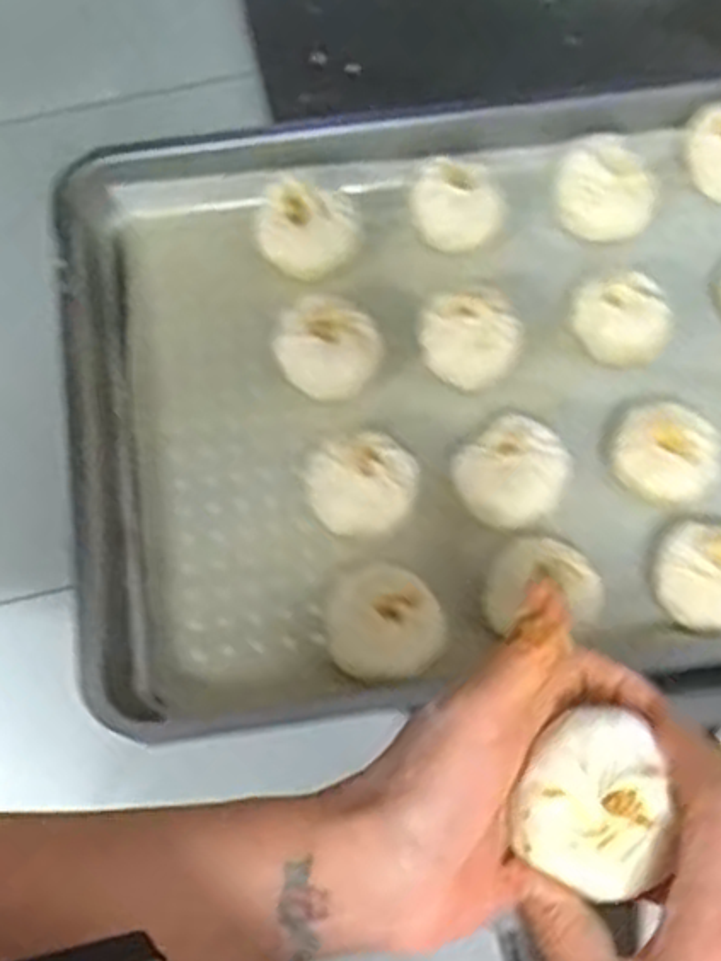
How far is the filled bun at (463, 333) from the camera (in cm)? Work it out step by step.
Endpoints: (417, 337), (523, 337)
Physical span ≈ 6.5 cm
Apparent span = 523 - 417 = 106 px
Focal length ≈ 1090 px
Depth = focal length × physical span / apparent span = 1090 × 6.5 / 106 = 66.8 cm
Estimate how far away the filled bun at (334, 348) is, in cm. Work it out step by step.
Endpoints: (271, 348), (384, 348)
Physical span ≈ 7.0 cm
Apparent span = 384 - 271 = 113 px
Depth = focal length × physical span / apparent span = 1090 × 7.0 / 113 = 67.5 cm
